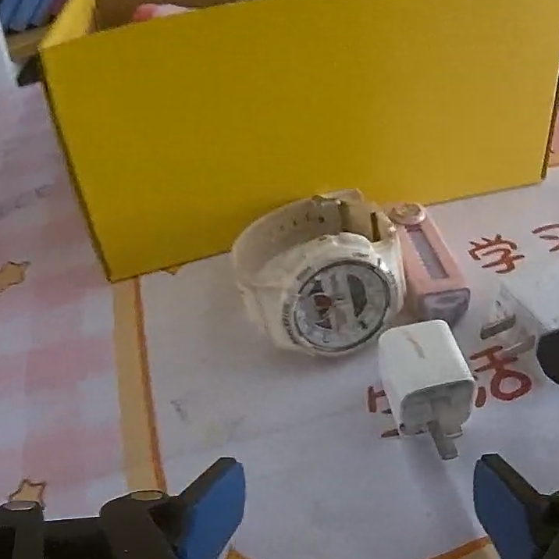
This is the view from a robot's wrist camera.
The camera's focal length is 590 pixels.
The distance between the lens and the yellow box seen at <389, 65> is 23.1 centimetres.
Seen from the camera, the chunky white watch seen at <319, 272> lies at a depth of 19.9 centimetres.
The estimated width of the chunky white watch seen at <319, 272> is 6.1 centimetres.
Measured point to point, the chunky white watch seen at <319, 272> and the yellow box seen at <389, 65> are 10.2 centimetres apart.
